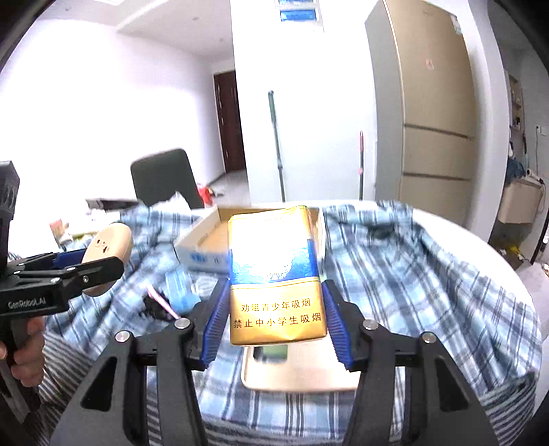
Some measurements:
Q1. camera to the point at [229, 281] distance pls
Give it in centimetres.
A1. 11.7

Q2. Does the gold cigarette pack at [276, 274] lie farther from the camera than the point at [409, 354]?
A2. Yes.

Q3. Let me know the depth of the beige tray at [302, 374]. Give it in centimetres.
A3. 17.4

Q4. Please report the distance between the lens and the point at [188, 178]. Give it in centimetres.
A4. 114.2

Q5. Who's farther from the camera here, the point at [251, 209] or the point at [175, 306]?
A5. point at [251, 209]

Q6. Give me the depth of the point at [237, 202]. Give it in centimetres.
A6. 271.9

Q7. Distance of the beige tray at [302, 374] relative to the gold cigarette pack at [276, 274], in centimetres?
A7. 13.6

